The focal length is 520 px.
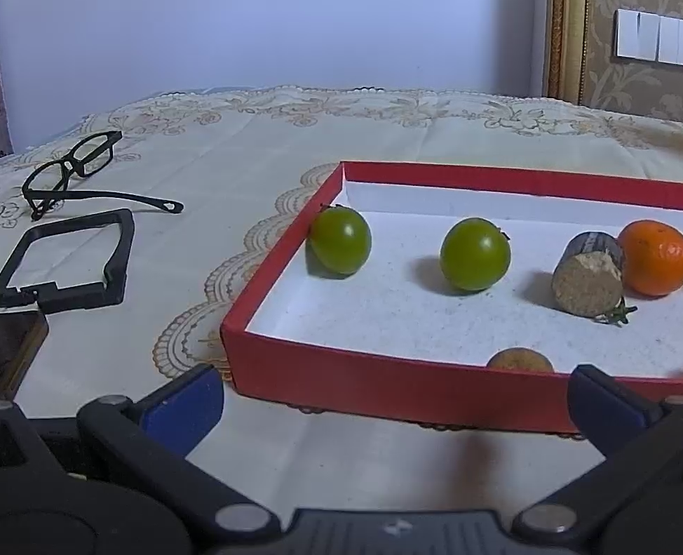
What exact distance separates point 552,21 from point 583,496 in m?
0.907

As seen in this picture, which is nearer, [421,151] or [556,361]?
[556,361]

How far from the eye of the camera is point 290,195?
1.256 ft

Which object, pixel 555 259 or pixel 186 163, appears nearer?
pixel 555 259

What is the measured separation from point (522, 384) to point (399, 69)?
2.899 ft

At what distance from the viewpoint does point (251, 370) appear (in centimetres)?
19.5

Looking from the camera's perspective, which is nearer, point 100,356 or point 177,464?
point 177,464

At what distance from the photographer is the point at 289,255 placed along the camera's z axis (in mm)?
256

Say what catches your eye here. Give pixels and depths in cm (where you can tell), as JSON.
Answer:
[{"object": "brown fruit", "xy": [519, 360]}, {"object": "cut stub", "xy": [586, 273], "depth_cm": 21.8}, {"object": "red tray", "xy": [383, 379], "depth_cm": 17.7}]

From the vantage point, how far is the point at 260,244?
32.0 cm

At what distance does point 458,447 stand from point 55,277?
0.256m

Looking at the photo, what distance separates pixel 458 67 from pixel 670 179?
623mm

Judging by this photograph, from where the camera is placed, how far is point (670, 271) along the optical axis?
22.8 cm

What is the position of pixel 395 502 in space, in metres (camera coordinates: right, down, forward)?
(0.016, 0.074, 0.160)

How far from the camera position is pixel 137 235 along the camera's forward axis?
0.339 metres

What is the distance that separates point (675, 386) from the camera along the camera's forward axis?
0.478 feet

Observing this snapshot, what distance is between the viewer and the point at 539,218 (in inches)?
12.48

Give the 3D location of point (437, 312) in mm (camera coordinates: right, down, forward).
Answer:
(46, 17, 246)
